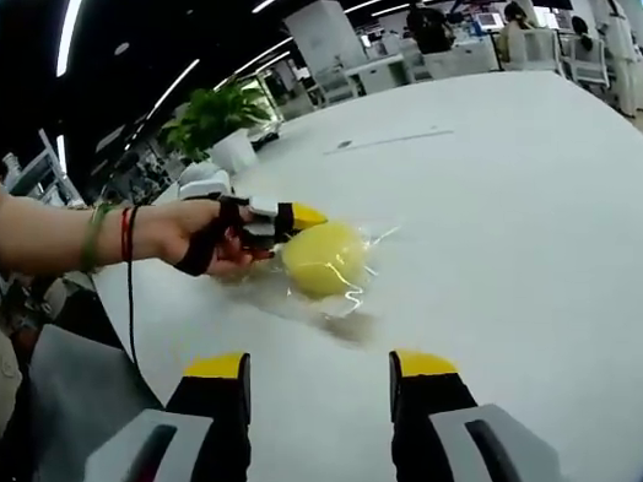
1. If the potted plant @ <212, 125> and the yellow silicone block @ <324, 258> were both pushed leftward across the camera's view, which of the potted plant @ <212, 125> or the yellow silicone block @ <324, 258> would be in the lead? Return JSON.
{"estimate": "the potted plant"}
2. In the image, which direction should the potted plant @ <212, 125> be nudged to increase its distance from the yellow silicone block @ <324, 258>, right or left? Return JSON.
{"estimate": "left"}
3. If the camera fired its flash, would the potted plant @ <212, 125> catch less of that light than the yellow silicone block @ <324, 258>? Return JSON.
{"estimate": "yes"}
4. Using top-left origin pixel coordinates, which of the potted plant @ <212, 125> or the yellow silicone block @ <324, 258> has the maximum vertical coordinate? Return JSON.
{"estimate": "the yellow silicone block"}
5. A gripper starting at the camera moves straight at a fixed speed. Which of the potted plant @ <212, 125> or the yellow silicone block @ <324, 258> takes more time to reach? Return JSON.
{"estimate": "the potted plant"}
